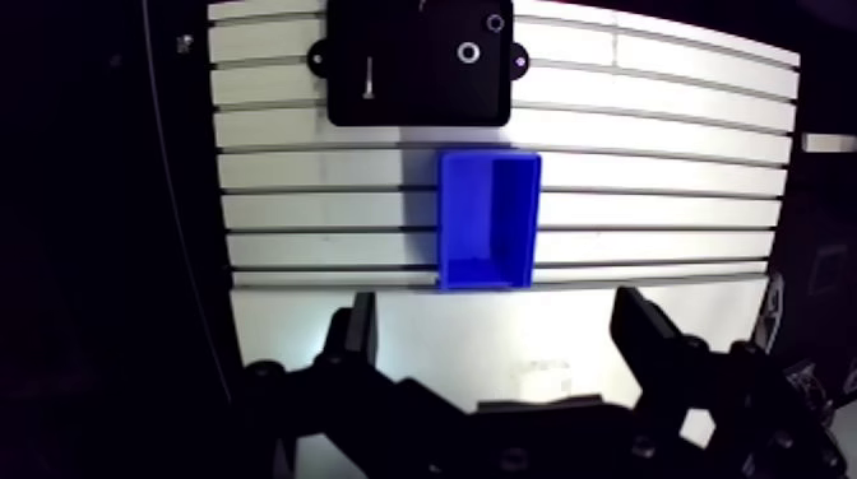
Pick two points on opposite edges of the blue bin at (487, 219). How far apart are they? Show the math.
Physical span ≈ 10.9 cm
Edges: (436, 219), (537, 221)
Span in the image = √((537 - 436)² + (221 - 219)²) = 101 px
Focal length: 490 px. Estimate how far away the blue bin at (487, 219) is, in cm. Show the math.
Distance from the camera = focal length × physical span / span in the image = 490 × 10.9 / 101 = 52.9 cm
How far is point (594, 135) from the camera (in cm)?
54.5
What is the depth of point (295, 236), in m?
0.575
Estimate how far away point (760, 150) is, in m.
0.558
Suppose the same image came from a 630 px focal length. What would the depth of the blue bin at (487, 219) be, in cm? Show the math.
Distance from the camera = focal length × physical span / span in the image = 630 × 10.9 / 101 = 68.0 cm
